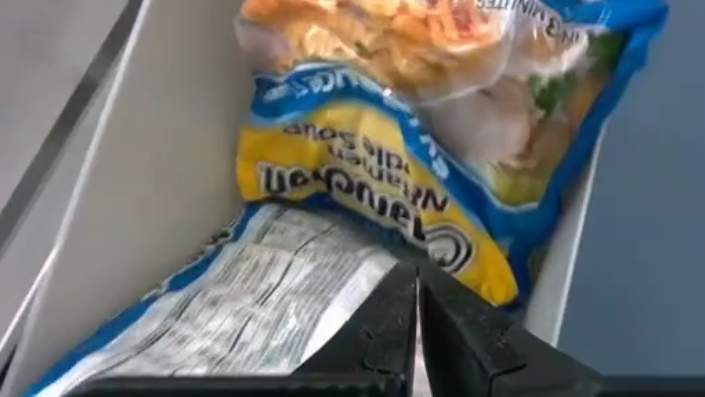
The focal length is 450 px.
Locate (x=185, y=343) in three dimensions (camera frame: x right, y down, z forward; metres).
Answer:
(-0.054, 0.048, 0.148)

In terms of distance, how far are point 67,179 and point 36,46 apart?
0.489 metres

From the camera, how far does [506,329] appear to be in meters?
0.070

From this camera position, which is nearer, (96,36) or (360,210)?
(360,210)

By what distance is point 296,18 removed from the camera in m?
0.118

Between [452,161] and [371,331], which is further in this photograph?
[452,161]

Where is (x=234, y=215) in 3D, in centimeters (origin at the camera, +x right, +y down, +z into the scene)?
(-4.8, 0.7, 18.5)

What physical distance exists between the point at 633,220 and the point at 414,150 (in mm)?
101

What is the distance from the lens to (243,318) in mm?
151

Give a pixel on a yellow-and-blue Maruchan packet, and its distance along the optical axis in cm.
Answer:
(361, 162), 13.6 cm

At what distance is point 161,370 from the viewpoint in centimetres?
14.0

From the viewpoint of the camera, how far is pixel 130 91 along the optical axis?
0.459 ft

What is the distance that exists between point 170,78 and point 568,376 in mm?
141

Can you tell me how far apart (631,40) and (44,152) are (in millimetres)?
1612

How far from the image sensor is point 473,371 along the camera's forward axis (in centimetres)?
6.3

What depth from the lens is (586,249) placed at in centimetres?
16.4

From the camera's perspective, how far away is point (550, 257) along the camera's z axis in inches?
5.07

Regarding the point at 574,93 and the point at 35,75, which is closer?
the point at 574,93
